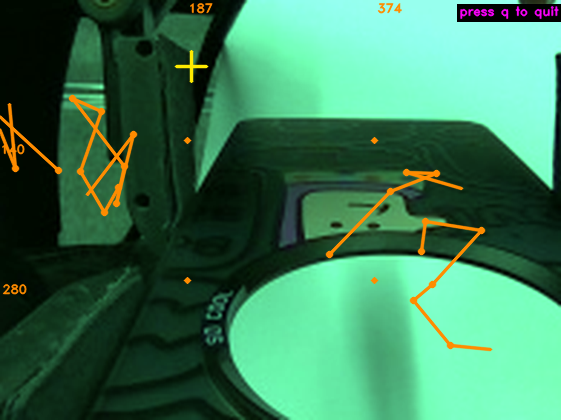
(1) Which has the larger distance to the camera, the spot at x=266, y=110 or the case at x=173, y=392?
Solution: Of the pair the spot at x=266, y=110 and the case at x=173, y=392, the one farther out is the spot at x=266, y=110.
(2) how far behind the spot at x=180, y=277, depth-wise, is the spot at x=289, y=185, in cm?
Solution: The depth gap between the spot at x=180, y=277 and the farther spot at x=289, y=185 is 4.8 centimetres.
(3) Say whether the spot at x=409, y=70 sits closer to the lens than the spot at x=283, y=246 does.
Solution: No.
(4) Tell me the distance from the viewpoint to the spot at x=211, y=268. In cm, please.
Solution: The distance from the camera to the spot at x=211, y=268 is 9.4 centimetres.
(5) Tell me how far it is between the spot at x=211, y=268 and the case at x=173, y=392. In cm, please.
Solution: The distance separating the spot at x=211, y=268 and the case at x=173, y=392 is roughly 2.7 centimetres.
